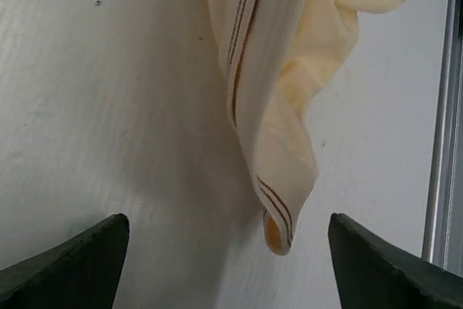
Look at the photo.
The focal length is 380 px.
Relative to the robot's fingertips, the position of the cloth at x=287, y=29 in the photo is higher.
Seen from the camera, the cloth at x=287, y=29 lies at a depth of 10.1 cm.
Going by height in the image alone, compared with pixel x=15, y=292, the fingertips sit higher.
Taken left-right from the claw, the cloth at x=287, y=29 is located 1.8 cm right.
